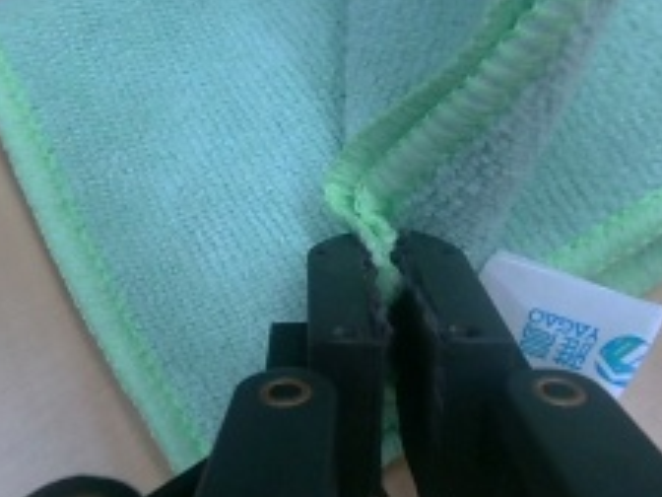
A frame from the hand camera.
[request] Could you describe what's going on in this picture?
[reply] A black two-fingered gripper is pinching the edge of a soft, blue-green cloth with bright green stitched borders. The cloth lies partly folded on a plain tan surface. A small white tag with blue and teal printing sticks out on the right.
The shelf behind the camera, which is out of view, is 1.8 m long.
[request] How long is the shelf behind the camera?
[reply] The shelf is 1.8 m long.
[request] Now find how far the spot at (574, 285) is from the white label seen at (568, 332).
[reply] 0.7 cm
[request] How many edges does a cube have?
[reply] Twelve edges
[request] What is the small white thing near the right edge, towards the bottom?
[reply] It is a white tag with blue and teal printing on it.
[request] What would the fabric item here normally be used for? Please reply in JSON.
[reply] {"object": "cloth", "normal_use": "wiping, cleaning or drying surfaces"}
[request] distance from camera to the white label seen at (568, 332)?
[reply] 8.8 cm
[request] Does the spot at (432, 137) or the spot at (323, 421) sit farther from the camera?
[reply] the spot at (432, 137)
